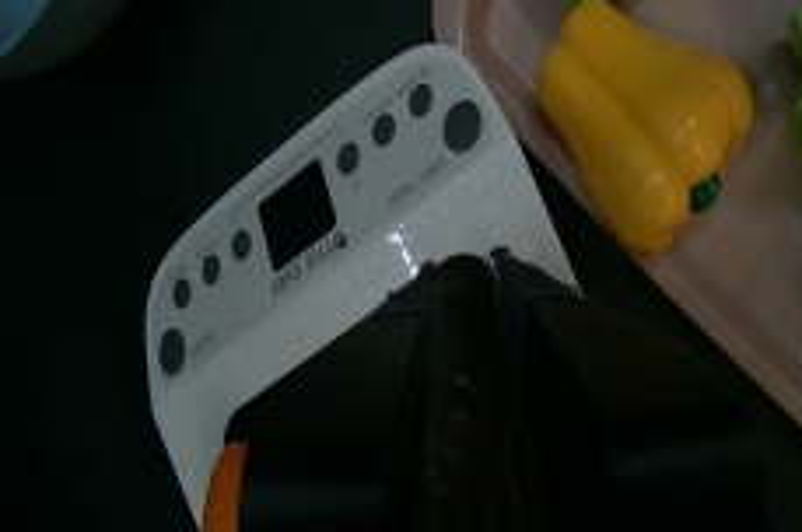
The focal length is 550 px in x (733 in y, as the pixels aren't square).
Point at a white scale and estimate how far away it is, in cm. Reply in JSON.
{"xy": [334, 222], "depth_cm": 18.0}
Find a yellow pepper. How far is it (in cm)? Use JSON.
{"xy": [653, 117], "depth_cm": 15.0}
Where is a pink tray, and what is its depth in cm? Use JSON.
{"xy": [751, 278], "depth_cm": 18.5}
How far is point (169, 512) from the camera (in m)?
0.24
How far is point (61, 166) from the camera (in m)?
0.25
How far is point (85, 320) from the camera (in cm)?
24.7
